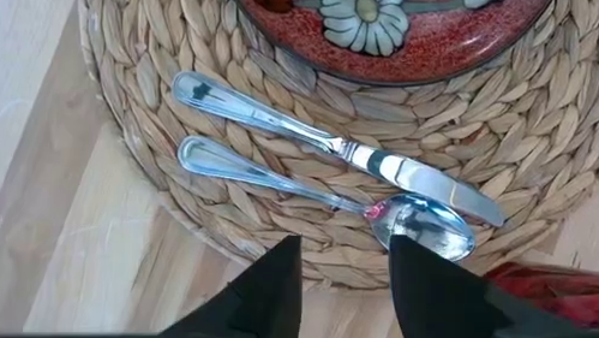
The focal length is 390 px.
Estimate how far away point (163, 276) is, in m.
0.244
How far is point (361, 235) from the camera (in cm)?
24.1
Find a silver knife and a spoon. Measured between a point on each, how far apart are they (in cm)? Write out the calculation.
Silver knife: at (199, 92), depth ≈ 23.3 cm
Spoon: at (408, 214), depth ≈ 21.8 cm
Gap in the image plane ≈ 14.1 cm
Depth gap = 23.3 - 21.8 = 1.5 cm
Total distance = √(gap in the image plane² + depth gap²) = √(14.1² + 1.5²) = 14.2 cm
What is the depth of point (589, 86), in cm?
24.7
